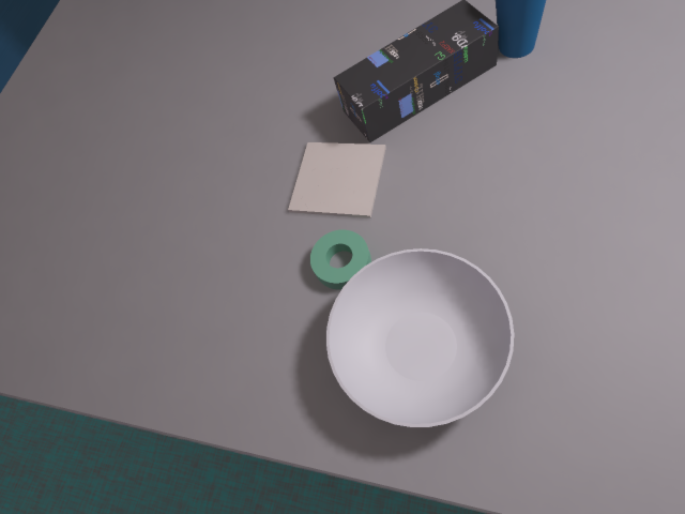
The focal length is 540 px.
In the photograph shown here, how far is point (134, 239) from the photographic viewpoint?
2.384 ft

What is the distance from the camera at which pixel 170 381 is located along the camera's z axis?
0.618 m

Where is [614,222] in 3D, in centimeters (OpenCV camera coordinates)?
(30.1, -3.8, 59.1)

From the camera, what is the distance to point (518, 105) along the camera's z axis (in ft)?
2.268

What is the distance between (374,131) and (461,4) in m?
0.203

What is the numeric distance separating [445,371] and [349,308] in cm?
11.9

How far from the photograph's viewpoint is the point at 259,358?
0.608m

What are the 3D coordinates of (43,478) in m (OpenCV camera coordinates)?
(-0.726, 0.537, 1.300)

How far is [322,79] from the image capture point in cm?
78.8

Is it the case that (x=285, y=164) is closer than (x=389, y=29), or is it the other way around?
(x=285, y=164)

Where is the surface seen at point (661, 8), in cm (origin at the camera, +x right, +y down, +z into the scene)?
(42.6, -33.2, 71.4)

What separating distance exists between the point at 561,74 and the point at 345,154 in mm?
301

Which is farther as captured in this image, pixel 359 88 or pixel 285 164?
pixel 285 164

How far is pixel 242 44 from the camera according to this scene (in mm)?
863

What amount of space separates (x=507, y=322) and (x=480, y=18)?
405 millimetres

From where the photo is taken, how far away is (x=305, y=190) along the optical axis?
27.37 inches

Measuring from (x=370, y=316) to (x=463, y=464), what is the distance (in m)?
0.175

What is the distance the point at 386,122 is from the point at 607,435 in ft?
1.442

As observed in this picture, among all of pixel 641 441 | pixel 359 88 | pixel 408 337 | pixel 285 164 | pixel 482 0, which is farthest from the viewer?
pixel 482 0

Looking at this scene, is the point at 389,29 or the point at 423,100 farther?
the point at 389,29

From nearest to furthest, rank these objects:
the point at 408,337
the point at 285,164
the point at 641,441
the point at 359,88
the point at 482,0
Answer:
the point at 641,441 < the point at 408,337 < the point at 359,88 < the point at 285,164 < the point at 482,0

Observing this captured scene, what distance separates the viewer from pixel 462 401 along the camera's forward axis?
0.515 metres

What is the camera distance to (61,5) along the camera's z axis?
3.375ft
